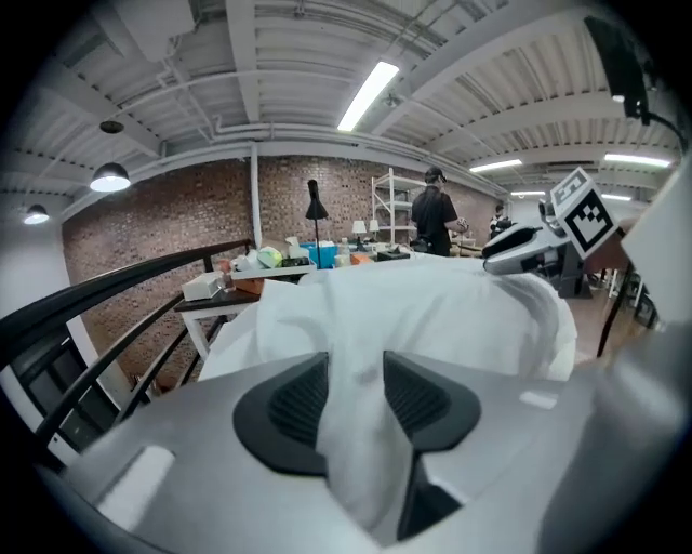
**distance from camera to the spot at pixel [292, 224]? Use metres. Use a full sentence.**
Measured from the camera, the spot at pixel [292, 224] is 2.651 m away.

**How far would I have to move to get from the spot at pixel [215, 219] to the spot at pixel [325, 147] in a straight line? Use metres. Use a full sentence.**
The segment joining the spot at pixel [215, 219] and the spot at pixel [325, 147] has a length of 2.254 m.

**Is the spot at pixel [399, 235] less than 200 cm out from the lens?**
no

